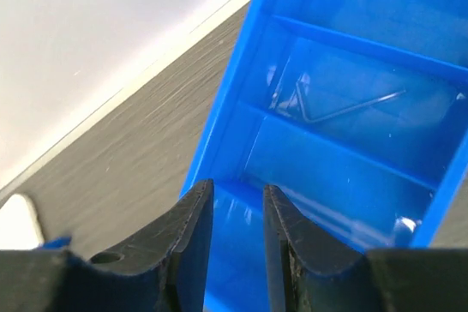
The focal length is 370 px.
Query: How far must I translate sideways so my jaws align with the blue divided tray at 393,25?
Result: Right: 14 centimeters.
Query: How far should I advance the hand so its fingertips are level with the blue divided tray at 393,25?
Result: Approx. 21 centimeters.
